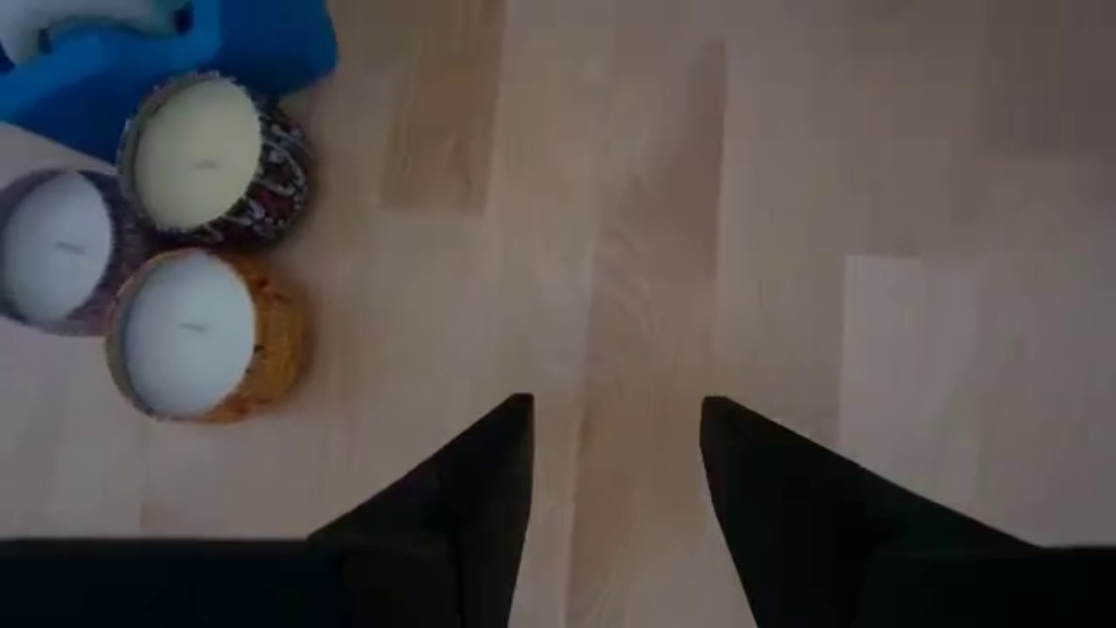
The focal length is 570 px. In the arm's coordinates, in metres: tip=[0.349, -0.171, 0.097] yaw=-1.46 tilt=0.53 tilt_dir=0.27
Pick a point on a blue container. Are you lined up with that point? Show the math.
Blue container: pixel (75, 93)
Going straight down, the gripper lands at: (617, 418)
Offset right in the image ≈ -0.184 m
Offset up in the image ≈ 0.111 m
Image right, in the arm's axes = (cos(yaw), sin(yaw)) = (cos(-1.46), sin(-1.46)) = (0.111, -0.994)
Image up, in the arm's axes = (-sin(yaw), cos(yaw)) = (0.994, 0.111)
Move = offset right · image right + offset up · image up = -0.184 · (0.111, -0.994) + 0.111 · (0.994, 0.111) = (0.090, 0.195) m
Goal = tip + move = (0.349, -0.171) + (0.090, 0.195) = (0.439, 0.024) m
Length of the move = √(0.090² + 0.195²) = 0.215 m
Lined up (within 0.02 m)? 0.215 ≥ 0.02, so no
